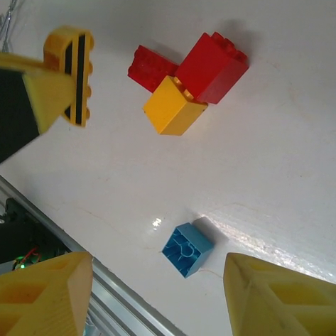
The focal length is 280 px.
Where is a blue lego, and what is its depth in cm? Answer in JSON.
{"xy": [185, 249], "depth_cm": 24.8}
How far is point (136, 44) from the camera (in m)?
0.29
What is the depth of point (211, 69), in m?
0.20
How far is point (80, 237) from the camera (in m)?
0.38
